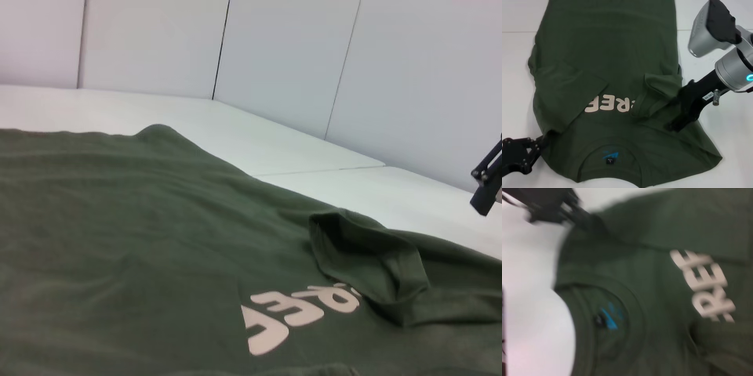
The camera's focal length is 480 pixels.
**Question:** I want to know how far pixel x=97, y=355 is from the camera. Use m.
**Answer:** About 0.271 m

**Question:** Given 0.4 m, is pixel x=63, y=111 nearer the camera than that?
**Answer:** No

**Question:** Along the viewing direction, how far away is the shirt seen at x=158, y=236? Use m.
**Answer:** About 0.444 m

**Question:** Tell me whether pixel x=308, y=290 is closer to the camera than pixel x=493, y=69.
**Answer:** Yes

**Question:** Estimate how far the shirt seen at x=158, y=236 lies from pixel x=97, y=355 in the physical scene. Use m.
**Answer:** About 0.181 m

**Question:** Give an estimate of the distance between pixel x=63, y=111 and pixel x=102, y=21. Use m.
**Answer:** About 0.327 m

